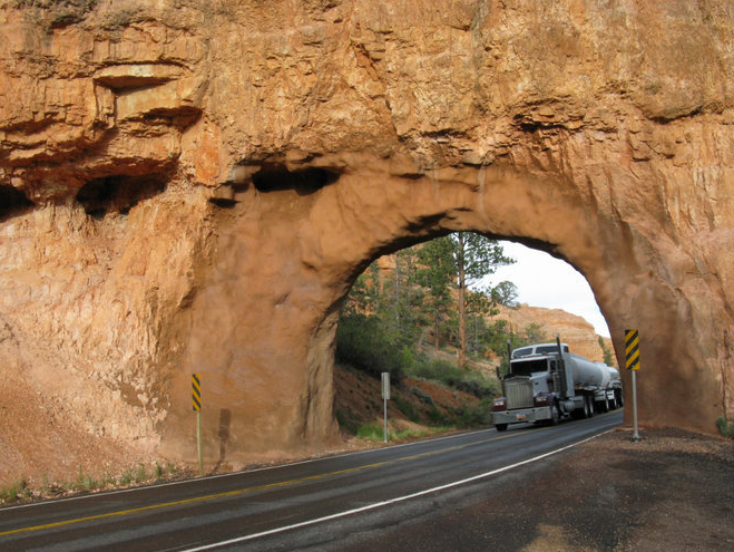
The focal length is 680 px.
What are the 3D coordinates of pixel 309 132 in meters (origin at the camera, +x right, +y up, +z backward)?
(-1.68, 4.17, -19.88)

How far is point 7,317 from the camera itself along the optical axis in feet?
64.6

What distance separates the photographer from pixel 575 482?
424 inches

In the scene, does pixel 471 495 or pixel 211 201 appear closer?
pixel 471 495

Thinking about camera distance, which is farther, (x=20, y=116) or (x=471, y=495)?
(x=20, y=116)

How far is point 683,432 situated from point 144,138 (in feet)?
55.0

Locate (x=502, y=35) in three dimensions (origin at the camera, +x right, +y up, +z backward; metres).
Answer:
(3.64, 6.44, -18.42)

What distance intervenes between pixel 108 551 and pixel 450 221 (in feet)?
48.6

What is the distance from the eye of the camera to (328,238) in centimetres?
2114

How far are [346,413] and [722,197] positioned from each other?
14779mm

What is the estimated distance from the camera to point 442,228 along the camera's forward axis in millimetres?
21148

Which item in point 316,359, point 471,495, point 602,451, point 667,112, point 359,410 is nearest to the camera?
point 471,495

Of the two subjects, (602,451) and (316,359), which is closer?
(602,451)

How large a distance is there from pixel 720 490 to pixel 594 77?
39.5ft

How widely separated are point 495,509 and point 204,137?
1498 centimetres

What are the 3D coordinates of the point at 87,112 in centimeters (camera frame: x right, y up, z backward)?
(-787, 461, -1921)

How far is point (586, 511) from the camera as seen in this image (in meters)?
8.61

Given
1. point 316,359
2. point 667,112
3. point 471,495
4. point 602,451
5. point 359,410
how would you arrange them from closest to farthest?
point 471,495 < point 602,451 < point 667,112 < point 316,359 < point 359,410

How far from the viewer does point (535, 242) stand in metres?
20.3

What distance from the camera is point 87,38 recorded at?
19.0 meters

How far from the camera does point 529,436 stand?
21.6 metres

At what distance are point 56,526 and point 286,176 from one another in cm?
1398

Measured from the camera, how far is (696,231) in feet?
59.4
